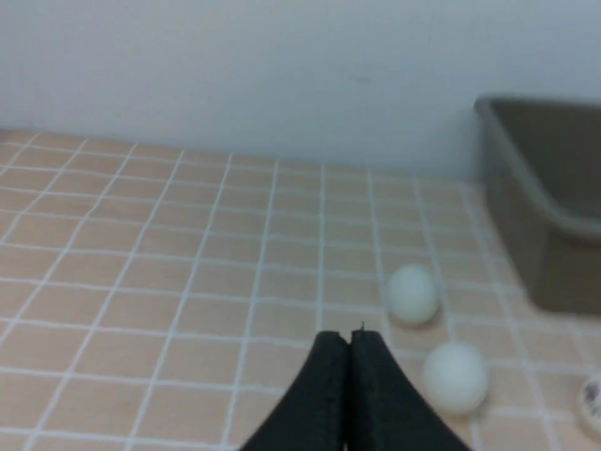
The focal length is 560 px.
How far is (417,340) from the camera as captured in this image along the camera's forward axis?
38.2 centimetres

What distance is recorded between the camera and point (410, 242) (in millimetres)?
482

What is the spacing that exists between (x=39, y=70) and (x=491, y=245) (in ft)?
1.496

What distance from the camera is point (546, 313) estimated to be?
1.375 ft

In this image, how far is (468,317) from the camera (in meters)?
0.407

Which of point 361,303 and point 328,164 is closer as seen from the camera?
point 361,303

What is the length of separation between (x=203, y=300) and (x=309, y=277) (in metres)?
0.081

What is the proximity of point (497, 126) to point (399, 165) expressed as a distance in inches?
5.50

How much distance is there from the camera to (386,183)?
1.851 ft

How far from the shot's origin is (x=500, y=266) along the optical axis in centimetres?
46.5

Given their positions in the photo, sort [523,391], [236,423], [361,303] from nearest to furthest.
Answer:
[236,423] < [523,391] < [361,303]

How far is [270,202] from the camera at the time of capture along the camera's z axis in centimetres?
51.6

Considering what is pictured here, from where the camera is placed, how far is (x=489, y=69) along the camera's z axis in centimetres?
53.3

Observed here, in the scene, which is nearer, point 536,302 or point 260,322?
point 260,322

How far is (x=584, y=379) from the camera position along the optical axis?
0.367 meters

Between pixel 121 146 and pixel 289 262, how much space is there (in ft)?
0.787

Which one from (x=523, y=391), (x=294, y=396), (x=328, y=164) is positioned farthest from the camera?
(x=328, y=164)

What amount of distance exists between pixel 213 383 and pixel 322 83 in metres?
0.324

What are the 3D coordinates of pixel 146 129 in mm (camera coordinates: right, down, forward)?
(-157, -97, 591)

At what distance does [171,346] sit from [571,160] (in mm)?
418

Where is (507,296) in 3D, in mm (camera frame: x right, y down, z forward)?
(161, 56, 432)

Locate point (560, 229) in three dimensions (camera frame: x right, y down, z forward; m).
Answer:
(0.166, 0.003, 0.353)

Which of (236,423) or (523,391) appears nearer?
(236,423)
